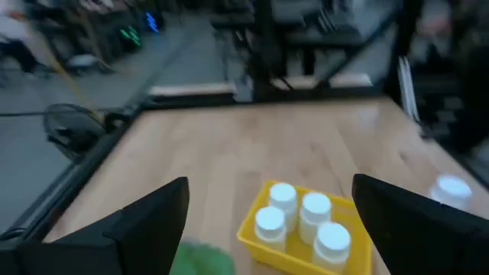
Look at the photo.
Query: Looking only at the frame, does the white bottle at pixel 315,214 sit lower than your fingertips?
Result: yes
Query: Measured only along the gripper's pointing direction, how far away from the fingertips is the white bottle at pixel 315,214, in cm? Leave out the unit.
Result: 17
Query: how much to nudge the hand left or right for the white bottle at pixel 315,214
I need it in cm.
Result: right: 8
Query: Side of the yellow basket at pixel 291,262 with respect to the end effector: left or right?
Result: right
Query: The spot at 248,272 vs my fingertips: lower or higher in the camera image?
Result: lower
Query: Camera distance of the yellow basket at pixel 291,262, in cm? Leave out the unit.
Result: 29
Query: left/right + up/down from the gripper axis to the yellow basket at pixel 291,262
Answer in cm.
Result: right: 4 / down: 18
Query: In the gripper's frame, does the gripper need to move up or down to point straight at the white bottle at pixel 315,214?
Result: down
